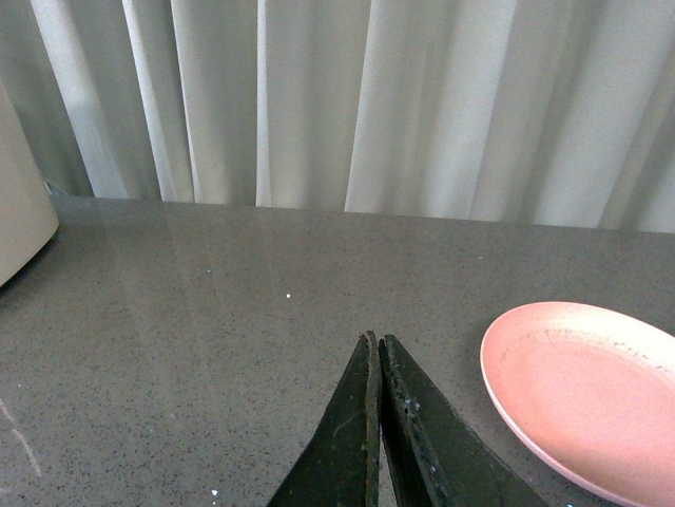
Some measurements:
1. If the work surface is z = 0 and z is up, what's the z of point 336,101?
7.3 inches
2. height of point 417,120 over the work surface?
6.3 inches
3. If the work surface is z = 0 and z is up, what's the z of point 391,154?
4.2 inches
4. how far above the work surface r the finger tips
9.3 inches
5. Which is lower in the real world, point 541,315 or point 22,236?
Point 541,315
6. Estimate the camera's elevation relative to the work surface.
12.1 inches
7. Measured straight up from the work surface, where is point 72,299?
0.0 inches
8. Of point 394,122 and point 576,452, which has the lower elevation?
Point 576,452
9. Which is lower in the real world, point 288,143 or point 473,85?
Point 288,143
